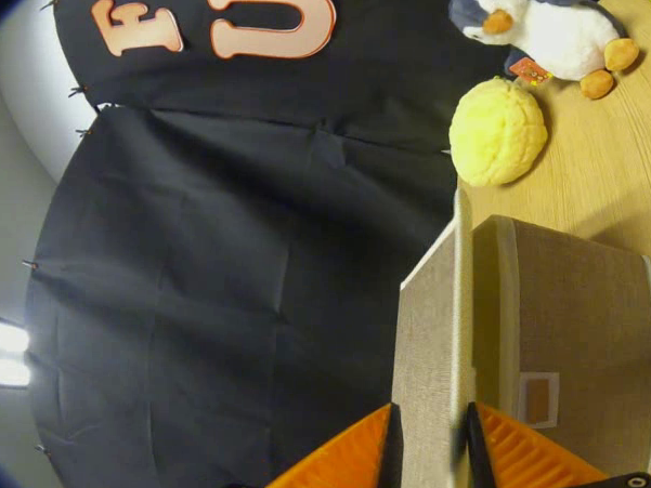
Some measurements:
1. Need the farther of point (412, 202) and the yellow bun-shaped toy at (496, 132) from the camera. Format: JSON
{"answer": "point (412, 202)"}
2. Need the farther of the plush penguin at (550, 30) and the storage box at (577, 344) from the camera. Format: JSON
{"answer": "plush penguin"}
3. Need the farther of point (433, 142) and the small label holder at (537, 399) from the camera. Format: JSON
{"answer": "point (433, 142)"}
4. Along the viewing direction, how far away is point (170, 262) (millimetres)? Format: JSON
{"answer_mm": 919}
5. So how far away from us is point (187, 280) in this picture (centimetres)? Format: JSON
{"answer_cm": 91.0}
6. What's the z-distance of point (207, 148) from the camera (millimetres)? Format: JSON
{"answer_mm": 1016}
